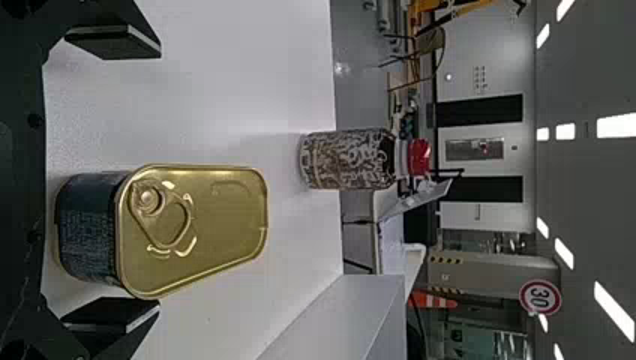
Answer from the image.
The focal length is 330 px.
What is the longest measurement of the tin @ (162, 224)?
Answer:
107 mm
